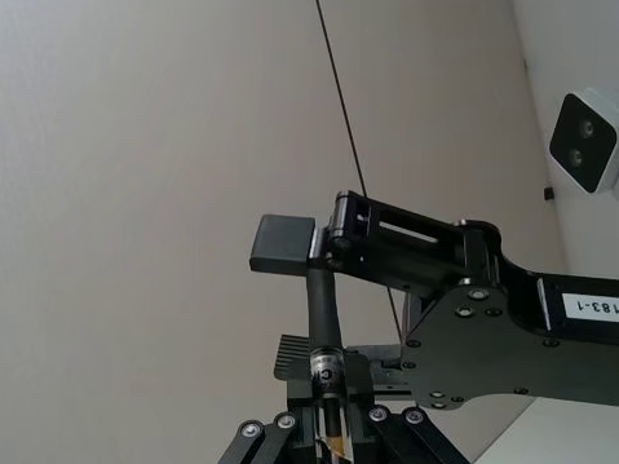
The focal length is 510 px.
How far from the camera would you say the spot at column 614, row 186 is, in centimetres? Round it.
24 centimetres
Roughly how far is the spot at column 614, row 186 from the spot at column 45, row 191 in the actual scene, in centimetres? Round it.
33 centimetres
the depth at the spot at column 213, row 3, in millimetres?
425 millimetres
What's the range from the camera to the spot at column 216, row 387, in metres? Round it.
0.40 metres
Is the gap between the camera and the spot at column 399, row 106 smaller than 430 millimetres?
No
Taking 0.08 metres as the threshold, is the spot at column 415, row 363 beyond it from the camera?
Yes
